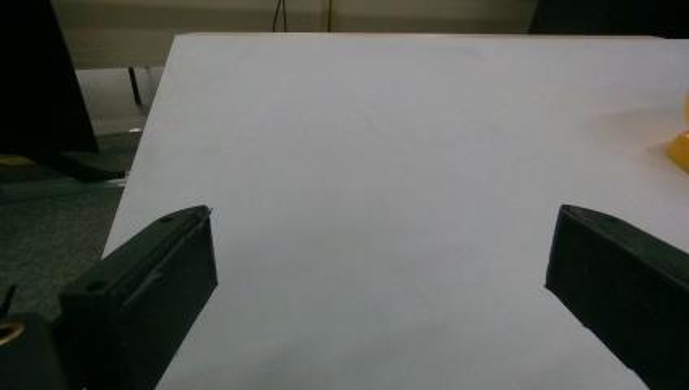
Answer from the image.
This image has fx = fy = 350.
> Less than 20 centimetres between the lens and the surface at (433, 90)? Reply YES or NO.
NO.
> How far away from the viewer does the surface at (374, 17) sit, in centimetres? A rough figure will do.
I'd say 103 centimetres.
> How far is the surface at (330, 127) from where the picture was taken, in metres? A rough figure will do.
Approximately 0.25 metres.
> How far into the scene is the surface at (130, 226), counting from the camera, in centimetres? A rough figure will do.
Estimated at 17 centimetres.
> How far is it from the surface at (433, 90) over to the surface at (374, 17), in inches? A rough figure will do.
Just about 33 inches.
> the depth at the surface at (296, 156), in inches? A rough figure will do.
About 9 inches.
